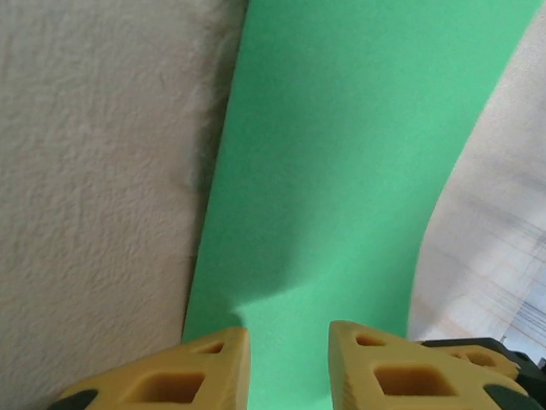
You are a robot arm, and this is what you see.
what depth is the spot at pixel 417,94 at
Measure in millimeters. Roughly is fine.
About 97 millimetres.
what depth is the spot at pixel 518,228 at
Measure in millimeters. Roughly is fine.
About 277 millimetres.
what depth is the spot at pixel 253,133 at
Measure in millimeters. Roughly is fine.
About 67 millimetres.
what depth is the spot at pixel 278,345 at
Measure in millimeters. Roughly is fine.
About 110 millimetres.
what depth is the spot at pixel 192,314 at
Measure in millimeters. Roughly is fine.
About 79 millimetres.
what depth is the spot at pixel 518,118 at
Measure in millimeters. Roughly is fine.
About 161 millimetres.
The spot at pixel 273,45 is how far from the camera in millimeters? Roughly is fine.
About 61 millimetres.
